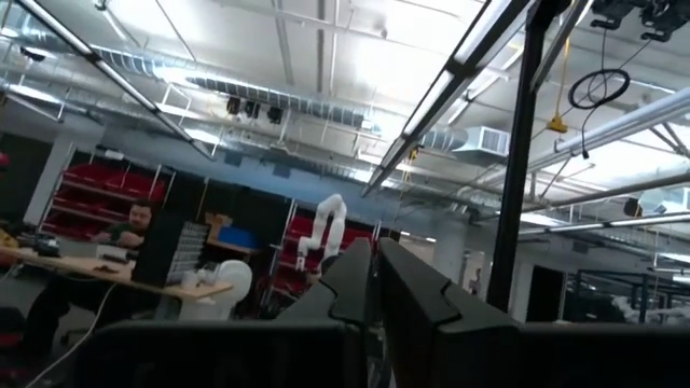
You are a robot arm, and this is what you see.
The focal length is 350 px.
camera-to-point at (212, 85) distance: 11.8 ft
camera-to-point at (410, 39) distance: 8.8 ft
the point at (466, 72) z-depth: 6.4 ft
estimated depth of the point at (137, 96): 12.9 ft
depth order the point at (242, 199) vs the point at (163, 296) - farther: the point at (242, 199)
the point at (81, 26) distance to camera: 11.3 ft
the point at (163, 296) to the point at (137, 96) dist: 8.7 ft
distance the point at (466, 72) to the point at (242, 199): 9.9 ft
